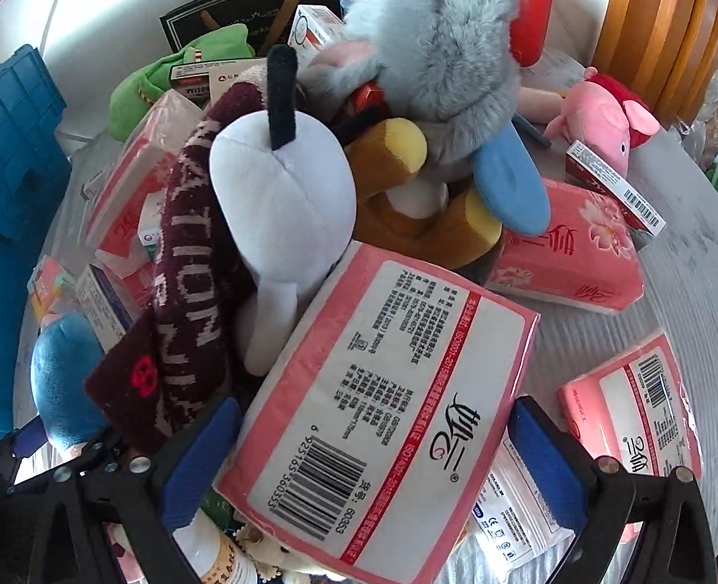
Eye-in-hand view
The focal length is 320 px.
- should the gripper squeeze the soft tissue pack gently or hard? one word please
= gently
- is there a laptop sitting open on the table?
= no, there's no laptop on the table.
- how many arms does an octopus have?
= an octopus has eight arms.
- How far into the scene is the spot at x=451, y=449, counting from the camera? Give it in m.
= 0.088
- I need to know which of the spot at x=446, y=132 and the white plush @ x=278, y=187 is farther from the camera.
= spot at x=446, y=132
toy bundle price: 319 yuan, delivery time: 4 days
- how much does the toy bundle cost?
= 319 yuan
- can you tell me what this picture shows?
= a two-jawed gripper is reaching over a cluttered table piled with plush toys, pink tissue packs and small boxes.
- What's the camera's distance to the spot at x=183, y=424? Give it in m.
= 0.108
